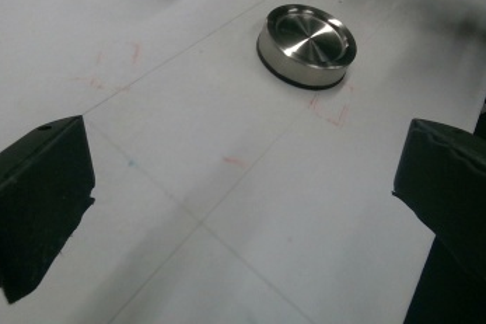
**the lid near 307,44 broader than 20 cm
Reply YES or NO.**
NO

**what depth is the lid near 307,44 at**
approx. 9 in

